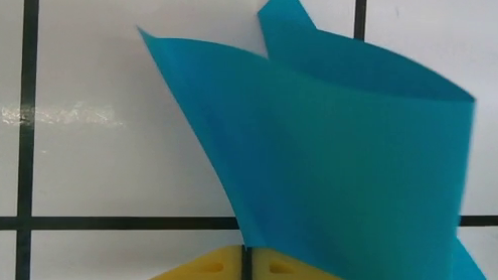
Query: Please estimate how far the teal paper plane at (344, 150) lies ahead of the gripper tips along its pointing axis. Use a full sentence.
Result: The gripper's remaining advance to be level with the teal paper plane at (344, 150) is 4.3 cm.
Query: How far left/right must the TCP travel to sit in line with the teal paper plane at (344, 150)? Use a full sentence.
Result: The left/right displacement of the teal paper plane at (344, 150) relative to the tool tip is 3.2 cm to the right.
